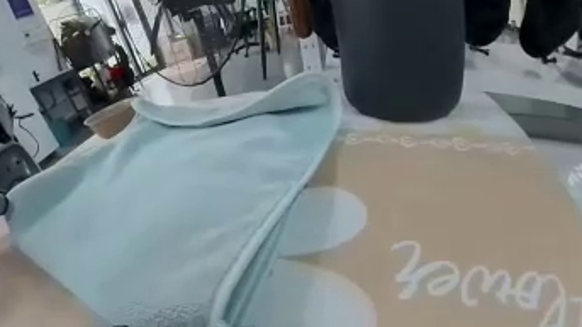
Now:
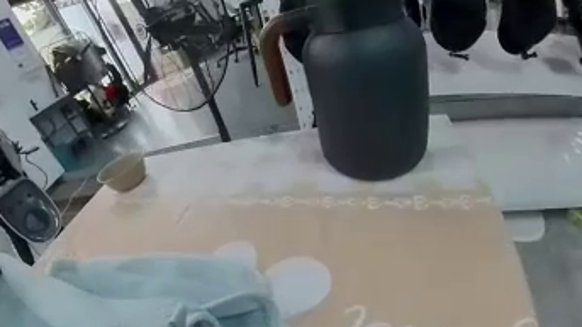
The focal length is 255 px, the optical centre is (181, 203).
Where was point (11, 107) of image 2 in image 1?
[12, 75]
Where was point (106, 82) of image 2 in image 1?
[112, 62]
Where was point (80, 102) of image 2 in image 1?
[83, 79]
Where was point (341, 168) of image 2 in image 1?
[365, 110]
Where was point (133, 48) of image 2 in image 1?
[143, 32]
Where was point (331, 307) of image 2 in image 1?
[372, 243]
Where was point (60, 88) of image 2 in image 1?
[64, 63]
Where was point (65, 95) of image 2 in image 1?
[69, 70]
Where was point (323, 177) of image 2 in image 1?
[344, 117]
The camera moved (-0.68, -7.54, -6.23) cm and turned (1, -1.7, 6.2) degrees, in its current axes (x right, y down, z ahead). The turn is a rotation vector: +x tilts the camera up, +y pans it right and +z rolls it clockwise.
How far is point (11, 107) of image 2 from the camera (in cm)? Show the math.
Same point in image 1: (12, 75)
Lens distortion: too large to triangulate
Estimated depth: about 273.2 cm
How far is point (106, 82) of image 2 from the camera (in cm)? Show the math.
Same point in image 1: (112, 62)
Lens distortion: too large to triangulate
Estimated depth: about 384.5 cm
